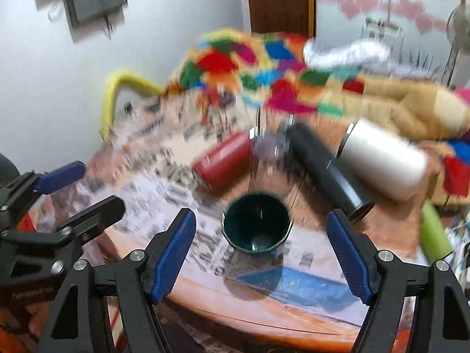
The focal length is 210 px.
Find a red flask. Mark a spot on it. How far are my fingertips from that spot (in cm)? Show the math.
Where the fingertips would meet: pixel (260, 217), depth ~ 12.9 cm
Red flask: pixel (222, 165), depth ~ 32.7 cm
Forward = object depth - fingertip depth = 32.7 - 12.9 = 19.8 cm
Right of the fingertips ~ -5.7 cm
Down from the fingertips ~ -2.6 cm
Distance = sqrt(forward**2 + right**2 + down**2) = sqrt(19.8**2 + (-5.7)**2 + (-2.6)**2) = 20.8 cm
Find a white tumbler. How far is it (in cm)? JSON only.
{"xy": [383, 159], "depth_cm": 27.3}
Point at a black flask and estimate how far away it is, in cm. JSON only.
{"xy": [322, 171], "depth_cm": 28.8}
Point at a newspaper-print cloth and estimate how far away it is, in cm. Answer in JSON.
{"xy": [182, 179], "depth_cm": 38.2}
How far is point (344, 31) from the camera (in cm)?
167.9
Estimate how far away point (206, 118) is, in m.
0.618
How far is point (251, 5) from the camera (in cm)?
233.5
